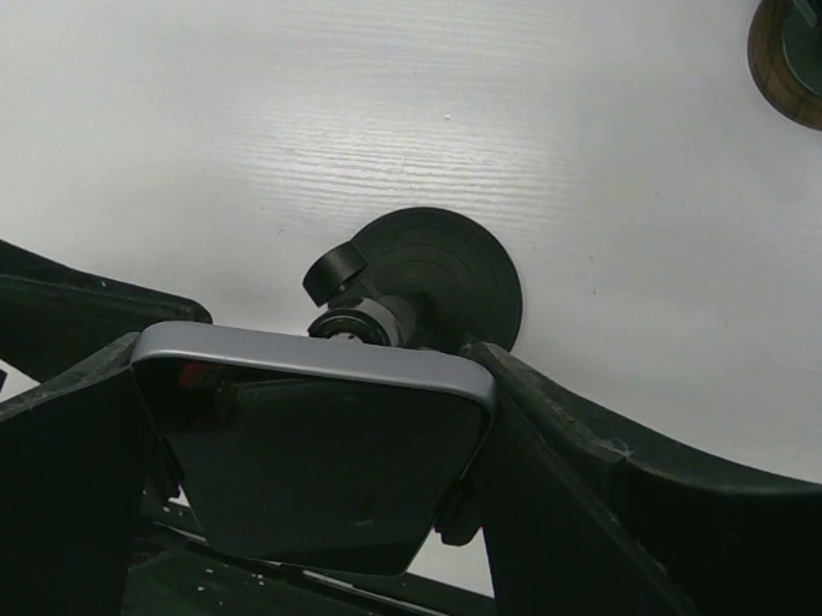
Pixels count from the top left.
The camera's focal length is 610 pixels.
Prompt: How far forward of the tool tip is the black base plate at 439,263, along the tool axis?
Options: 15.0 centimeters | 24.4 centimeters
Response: 15.0 centimeters

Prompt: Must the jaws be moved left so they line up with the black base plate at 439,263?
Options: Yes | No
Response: No

